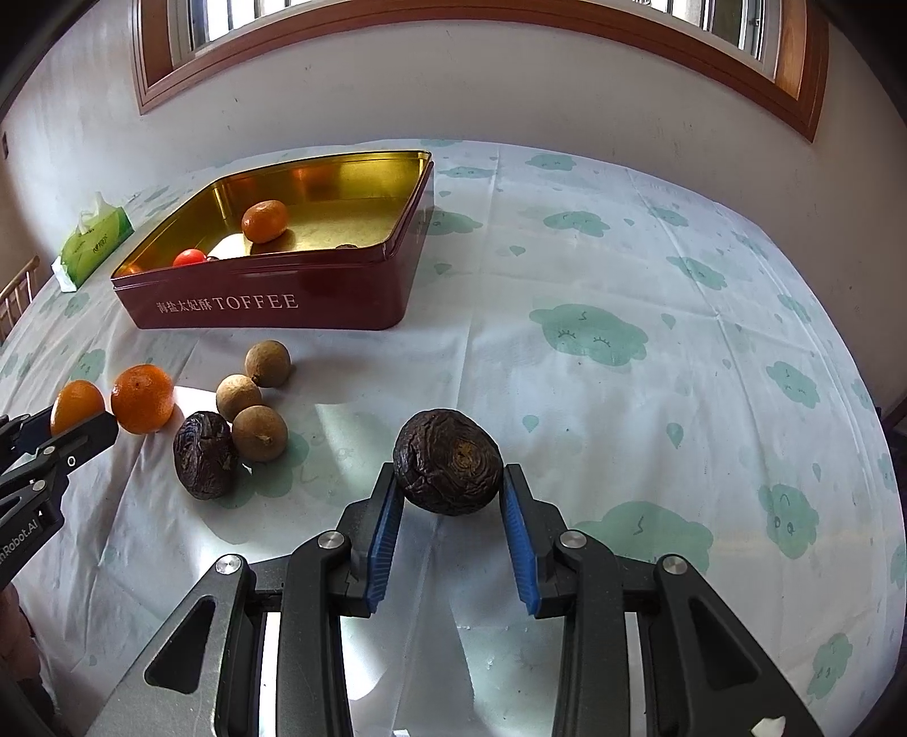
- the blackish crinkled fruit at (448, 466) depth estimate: 4 in
